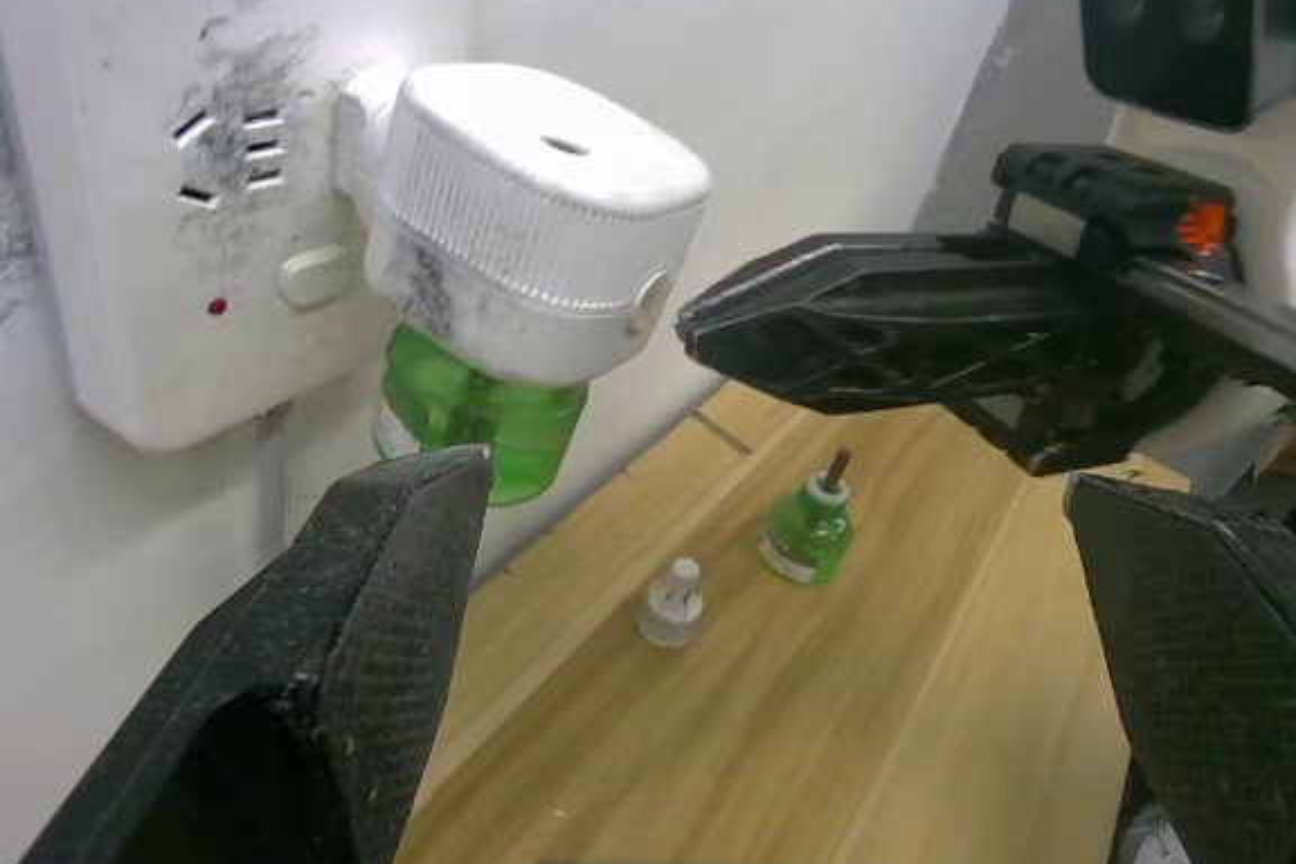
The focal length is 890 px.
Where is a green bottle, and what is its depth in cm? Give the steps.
Location: (437, 401)
Opposite edges: (382, 393), (563, 453)
Apparent span = √((563 - 382)² + (453 - 393)²) = 191 px
True span ≈ 4.0 cm
Depth = focal length × true span / apparent span = 890 × 4.0 / 191 = 18.6 cm
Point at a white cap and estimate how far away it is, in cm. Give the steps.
Location: (536, 214)
Opposite edges: (383, 169), (672, 284)
Apparent span = √((672 - 383)² + (284 - 169)²) = 311 px
True span ≈ 5.5 cm
Depth = focal length × true span / apparent span = 890 × 5.5 / 311 = 15.7 cm
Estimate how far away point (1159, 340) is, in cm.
16.6
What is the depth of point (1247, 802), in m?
0.07
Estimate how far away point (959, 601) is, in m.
0.47
